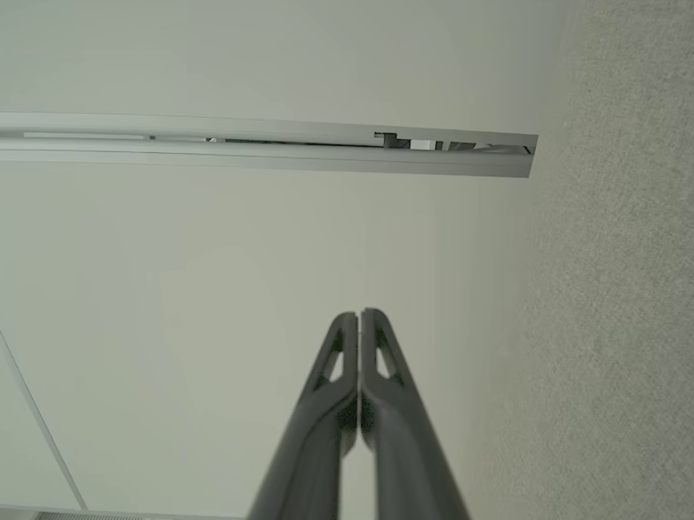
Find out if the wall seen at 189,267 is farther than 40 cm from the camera Yes.
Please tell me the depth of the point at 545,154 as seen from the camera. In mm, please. ~366 mm.
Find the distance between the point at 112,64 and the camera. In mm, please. ~601 mm.
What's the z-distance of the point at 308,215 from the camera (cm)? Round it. ~70 cm.
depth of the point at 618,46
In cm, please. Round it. ~26 cm.
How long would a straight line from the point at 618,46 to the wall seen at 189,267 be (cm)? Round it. ~64 cm.
